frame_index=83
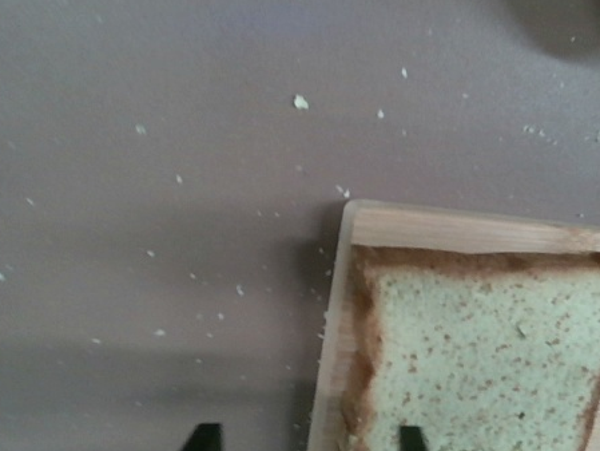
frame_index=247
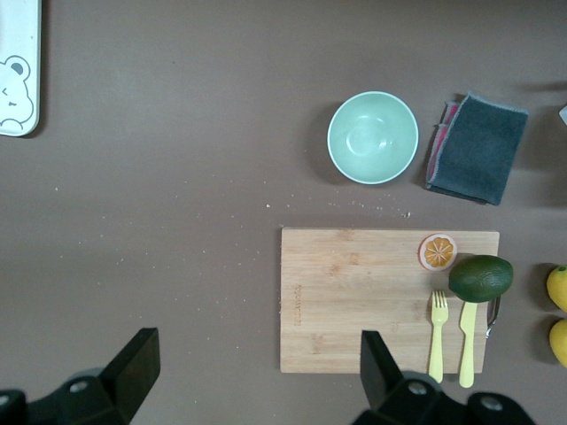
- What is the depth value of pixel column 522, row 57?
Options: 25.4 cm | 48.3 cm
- 48.3 cm
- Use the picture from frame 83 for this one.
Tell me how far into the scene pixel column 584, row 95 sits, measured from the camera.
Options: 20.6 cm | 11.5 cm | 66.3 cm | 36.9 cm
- 20.6 cm
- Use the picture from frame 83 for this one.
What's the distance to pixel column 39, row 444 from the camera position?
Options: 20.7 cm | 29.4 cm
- 20.7 cm
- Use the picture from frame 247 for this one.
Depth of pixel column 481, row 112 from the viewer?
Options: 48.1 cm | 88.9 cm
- 48.1 cm
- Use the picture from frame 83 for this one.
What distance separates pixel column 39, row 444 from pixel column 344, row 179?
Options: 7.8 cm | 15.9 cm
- 15.9 cm
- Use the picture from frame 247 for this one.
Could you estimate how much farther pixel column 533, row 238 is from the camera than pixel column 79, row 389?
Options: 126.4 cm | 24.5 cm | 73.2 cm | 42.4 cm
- 42.4 cm
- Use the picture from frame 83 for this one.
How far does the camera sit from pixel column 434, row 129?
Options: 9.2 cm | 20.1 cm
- 20.1 cm
